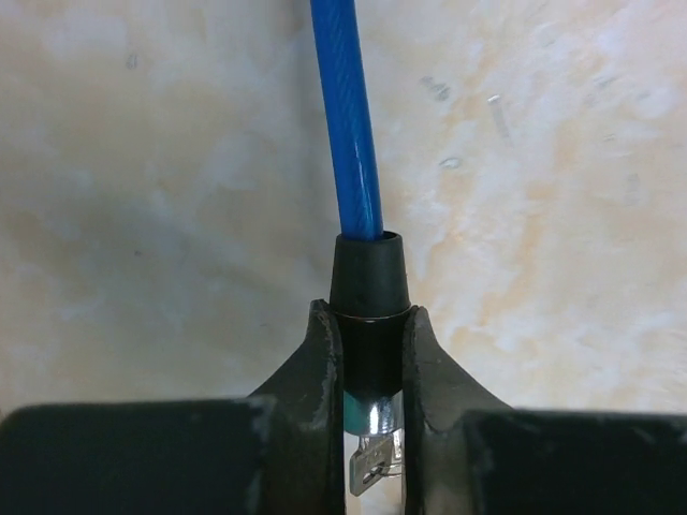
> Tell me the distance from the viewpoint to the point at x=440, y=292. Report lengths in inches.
approximately 6.8 in
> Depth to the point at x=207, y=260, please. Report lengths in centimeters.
approximately 17.1 cm
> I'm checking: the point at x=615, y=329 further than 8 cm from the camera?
yes
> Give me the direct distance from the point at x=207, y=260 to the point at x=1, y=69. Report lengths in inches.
approximately 3.4 in
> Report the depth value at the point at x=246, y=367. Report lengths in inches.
approximately 7.2 in
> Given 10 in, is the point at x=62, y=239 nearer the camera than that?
yes
